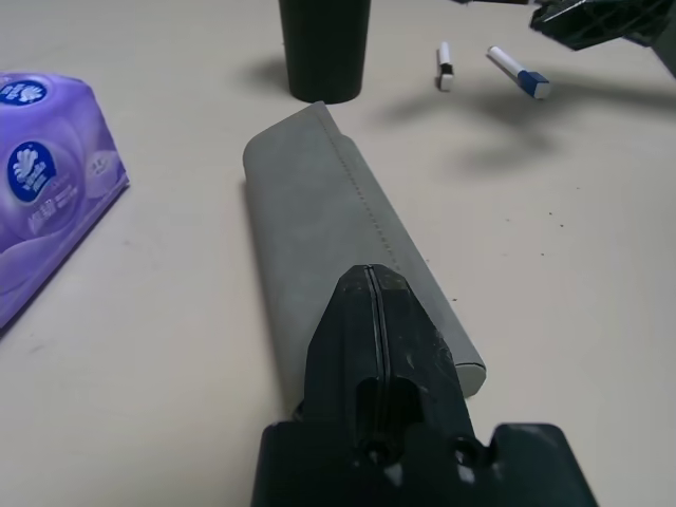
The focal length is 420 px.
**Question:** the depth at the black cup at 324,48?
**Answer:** 11.6 inches.

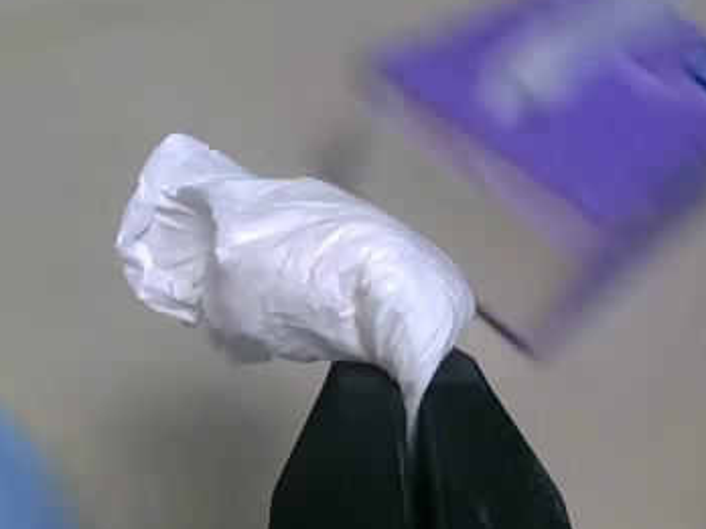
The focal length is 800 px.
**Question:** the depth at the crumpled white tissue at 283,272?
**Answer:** 4.6 inches.

